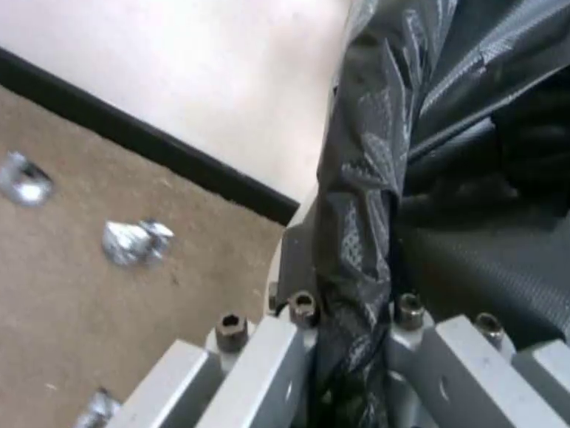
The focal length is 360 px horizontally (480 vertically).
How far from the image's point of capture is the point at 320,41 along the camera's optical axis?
0.459 meters

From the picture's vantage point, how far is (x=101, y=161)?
0.582m

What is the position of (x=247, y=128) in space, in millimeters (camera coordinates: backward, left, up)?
(-569, 57, 99)

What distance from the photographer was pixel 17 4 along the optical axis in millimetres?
486

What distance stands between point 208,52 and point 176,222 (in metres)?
0.216

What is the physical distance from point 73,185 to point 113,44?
0.168m

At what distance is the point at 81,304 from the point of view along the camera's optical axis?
0.489m

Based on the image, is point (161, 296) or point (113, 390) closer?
point (113, 390)

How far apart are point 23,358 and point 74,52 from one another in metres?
0.310

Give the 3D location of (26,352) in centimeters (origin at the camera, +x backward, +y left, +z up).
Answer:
(-44.3, 31.0, -12.5)

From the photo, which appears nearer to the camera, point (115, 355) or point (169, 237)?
point (115, 355)

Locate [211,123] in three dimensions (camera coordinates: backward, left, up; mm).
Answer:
(-570, 113, 106)

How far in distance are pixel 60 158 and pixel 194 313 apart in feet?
0.872

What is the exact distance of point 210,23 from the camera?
1.529 ft

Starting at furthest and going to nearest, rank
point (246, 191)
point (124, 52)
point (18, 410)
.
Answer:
point (246, 191)
point (124, 52)
point (18, 410)

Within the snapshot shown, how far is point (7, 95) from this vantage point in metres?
0.560

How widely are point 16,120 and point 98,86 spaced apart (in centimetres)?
12.3

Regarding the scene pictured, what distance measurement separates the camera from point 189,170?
2.067 ft

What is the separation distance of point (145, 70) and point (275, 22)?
0.655 ft

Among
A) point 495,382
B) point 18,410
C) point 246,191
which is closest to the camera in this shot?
point 495,382

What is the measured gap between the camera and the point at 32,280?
0.476 m

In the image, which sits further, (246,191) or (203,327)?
(246,191)

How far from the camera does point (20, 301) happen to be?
0.461 m
